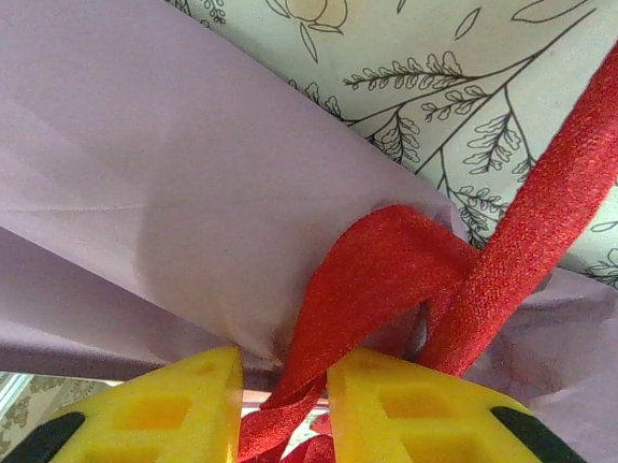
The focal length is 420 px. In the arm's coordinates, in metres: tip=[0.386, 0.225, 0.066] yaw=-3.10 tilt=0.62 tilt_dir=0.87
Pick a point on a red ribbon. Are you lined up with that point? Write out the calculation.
Red ribbon: pixel (396, 261)
Spot straight below the gripper: (285, 364)
Gap right in the picture ≈ 0.014 m
Gap up in the picture ≈ 0.028 m
Picture right, in the arm's axes = (cos(yaw), sin(yaw)) = (cos(-3.10), sin(-3.10)) = (-0.999, -0.042)
Picture up, in the arm's axes = (-sin(yaw), cos(yaw)) = (0.042, -0.999)
Move = gap right × picture right + gap up × picture up = 0.014 × (-0.999, -0.042) + 0.028 × (0.042, -0.999) = (-0.013, -0.029) m
New position = tip + move = (0.386, 0.225) + (-0.013, -0.029) = (0.373, 0.196) m
Length of the move = √((-0.013)² + (-0.029)²) = 0.032 m
Lined up (within 0.02 m)? 0.032 ≥ 0.02, so no
